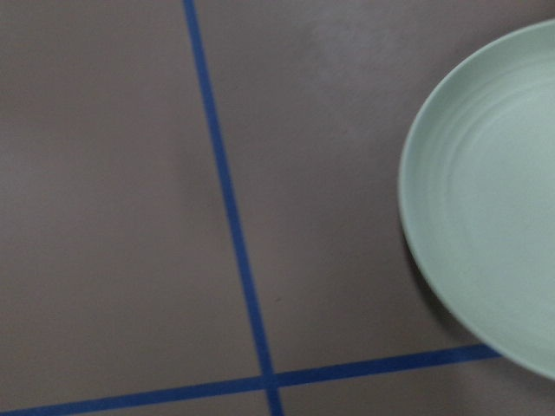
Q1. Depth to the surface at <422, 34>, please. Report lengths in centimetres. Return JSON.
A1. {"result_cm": 29.4}

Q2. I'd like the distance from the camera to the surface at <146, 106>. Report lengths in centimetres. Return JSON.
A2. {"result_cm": 34.6}

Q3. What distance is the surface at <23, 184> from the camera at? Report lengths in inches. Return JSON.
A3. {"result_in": 14.6}

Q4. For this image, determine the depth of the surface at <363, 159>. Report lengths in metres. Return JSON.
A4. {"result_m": 0.295}

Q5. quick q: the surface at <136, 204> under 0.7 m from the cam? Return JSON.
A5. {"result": true}

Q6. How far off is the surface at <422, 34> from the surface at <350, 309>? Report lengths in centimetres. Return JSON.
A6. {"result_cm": 20.9}

